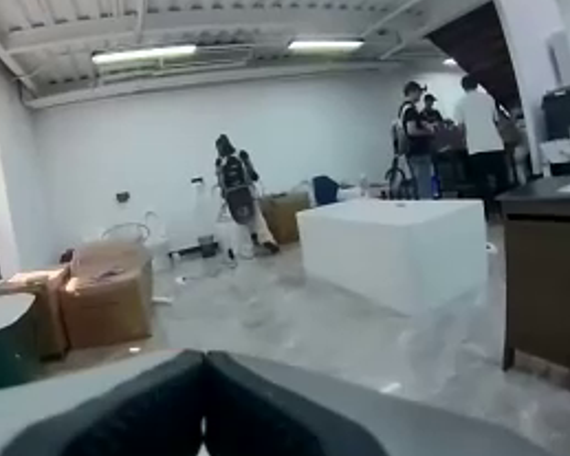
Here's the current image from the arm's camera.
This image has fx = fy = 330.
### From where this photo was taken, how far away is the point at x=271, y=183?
5.05m

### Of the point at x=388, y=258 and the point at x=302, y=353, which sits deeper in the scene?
the point at x=388, y=258

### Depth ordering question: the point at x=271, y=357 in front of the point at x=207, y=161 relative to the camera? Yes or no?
yes

